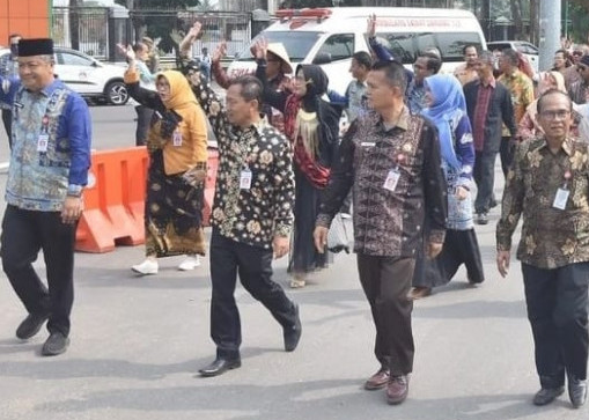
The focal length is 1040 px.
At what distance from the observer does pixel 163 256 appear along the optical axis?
326 inches

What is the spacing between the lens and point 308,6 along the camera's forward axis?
4990cm

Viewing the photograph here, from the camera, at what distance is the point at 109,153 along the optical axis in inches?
376

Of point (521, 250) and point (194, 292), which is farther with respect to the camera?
point (194, 292)

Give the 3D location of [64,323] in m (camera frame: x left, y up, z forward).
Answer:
(1.40, -0.69, 6.42)

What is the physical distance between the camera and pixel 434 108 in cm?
778

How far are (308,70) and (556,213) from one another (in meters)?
2.78

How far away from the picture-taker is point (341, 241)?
783 cm

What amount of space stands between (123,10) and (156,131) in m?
29.3

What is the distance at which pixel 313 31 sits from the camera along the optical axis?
20.0m

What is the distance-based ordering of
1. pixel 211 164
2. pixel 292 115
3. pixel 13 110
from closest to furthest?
pixel 13 110 → pixel 292 115 → pixel 211 164

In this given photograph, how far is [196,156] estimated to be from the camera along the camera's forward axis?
7.97 metres

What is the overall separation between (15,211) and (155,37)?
115 feet

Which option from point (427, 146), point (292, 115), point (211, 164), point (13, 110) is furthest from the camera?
point (211, 164)

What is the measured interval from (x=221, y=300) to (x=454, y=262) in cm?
267

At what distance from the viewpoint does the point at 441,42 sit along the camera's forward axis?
2201cm

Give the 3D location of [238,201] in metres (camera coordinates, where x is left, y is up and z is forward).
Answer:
(0.31, 0.05, 5.86)

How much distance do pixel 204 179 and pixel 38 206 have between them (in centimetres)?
187

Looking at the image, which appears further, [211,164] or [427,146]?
[211,164]

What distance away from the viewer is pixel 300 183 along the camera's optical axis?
7.94m

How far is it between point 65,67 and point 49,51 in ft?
69.7

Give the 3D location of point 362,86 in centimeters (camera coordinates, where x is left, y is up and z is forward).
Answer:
(-61, 111, 928)

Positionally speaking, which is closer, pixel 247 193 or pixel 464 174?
pixel 247 193
